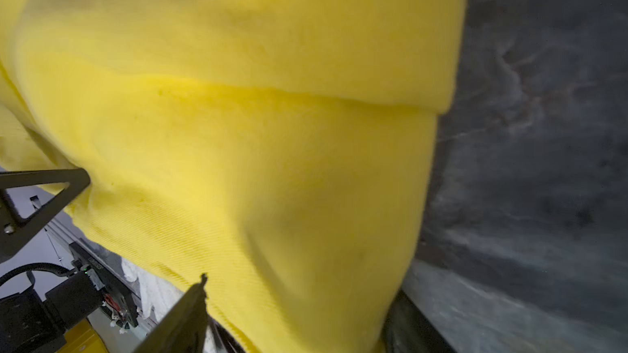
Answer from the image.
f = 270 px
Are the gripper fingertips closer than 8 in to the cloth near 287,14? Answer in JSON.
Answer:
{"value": true}
